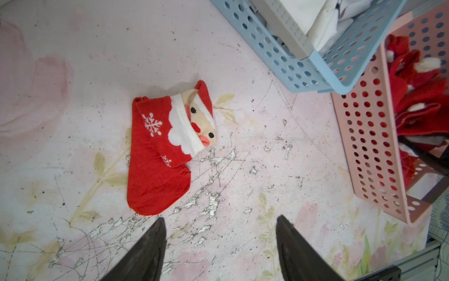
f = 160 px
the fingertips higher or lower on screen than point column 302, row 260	Higher
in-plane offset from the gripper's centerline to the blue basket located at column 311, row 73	Right: 4.1 inches, up: 2.6 inches
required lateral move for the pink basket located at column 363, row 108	Right
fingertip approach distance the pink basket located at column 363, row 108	6.5 inches
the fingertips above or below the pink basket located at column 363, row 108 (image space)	Below
